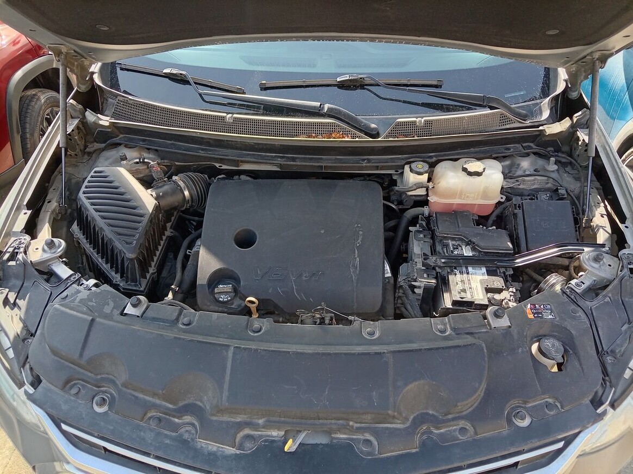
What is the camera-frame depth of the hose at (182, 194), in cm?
117.0
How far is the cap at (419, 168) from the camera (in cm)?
125.0
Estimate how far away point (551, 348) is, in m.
0.923
